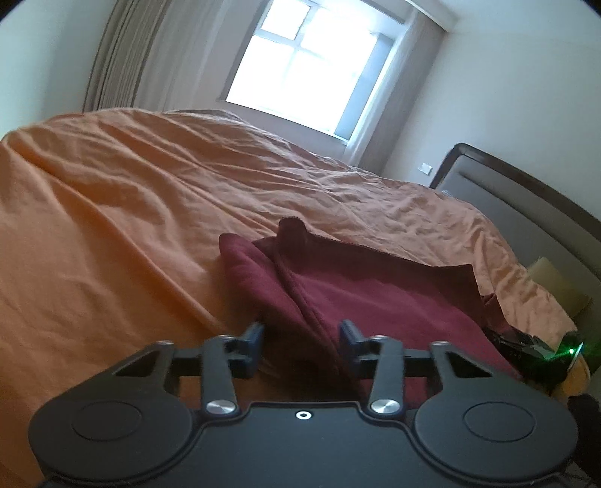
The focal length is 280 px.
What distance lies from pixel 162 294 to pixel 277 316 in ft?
0.275

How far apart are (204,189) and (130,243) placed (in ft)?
0.781

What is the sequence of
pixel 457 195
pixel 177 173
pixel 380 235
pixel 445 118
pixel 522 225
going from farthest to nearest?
pixel 445 118 → pixel 457 195 → pixel 522 225 → pixel 380 235 → pixel 177 173

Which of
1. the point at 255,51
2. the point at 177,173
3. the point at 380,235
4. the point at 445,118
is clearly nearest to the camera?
the point at 177,173

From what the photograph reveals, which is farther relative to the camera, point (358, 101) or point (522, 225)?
point (358, 101)

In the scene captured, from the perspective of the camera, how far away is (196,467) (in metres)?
0.039

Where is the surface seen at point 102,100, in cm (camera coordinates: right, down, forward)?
(-185.9, -147.2, 178.6)

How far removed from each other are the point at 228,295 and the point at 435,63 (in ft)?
10.948

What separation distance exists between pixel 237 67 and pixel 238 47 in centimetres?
21.5

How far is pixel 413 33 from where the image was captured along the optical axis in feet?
6.839

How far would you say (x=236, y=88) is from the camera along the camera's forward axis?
2.534 meters

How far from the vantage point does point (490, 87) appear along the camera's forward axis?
5.304 ft

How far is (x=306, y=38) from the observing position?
2.611 meters

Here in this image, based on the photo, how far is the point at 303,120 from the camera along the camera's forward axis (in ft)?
10.283

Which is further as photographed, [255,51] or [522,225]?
[255,51]

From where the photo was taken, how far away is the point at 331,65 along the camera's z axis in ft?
9.324

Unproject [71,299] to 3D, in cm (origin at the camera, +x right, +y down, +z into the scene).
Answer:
(-15.2, 2.7, 13.7)

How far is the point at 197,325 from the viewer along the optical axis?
0.175 m

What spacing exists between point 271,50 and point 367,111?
1385 millimetres

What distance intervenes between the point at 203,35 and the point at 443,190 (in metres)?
2.426

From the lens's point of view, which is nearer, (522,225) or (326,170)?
(326,170)

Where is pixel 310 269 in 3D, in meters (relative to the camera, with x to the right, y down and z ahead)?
(0.008, 0.012, 0.301)

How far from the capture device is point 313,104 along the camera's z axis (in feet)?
10.111
